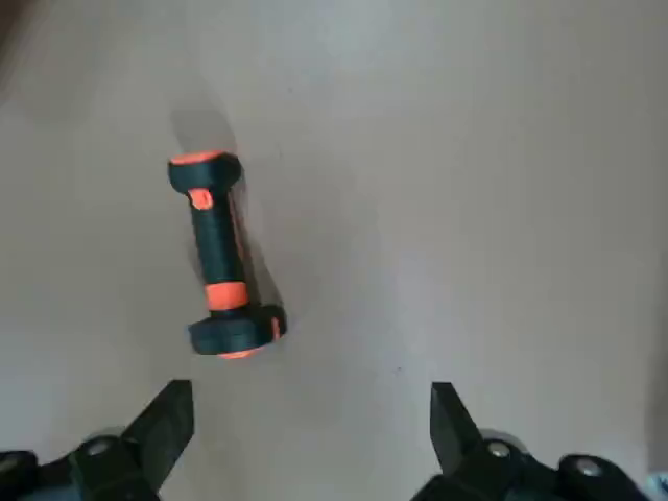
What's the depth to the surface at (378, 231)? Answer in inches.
About 15.3in

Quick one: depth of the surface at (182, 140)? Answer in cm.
About 36.4cm

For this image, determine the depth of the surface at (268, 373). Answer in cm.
About 43.0cm

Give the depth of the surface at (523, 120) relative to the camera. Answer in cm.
About 36.0cm

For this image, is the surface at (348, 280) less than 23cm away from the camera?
No

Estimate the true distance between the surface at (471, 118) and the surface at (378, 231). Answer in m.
About 0.130m

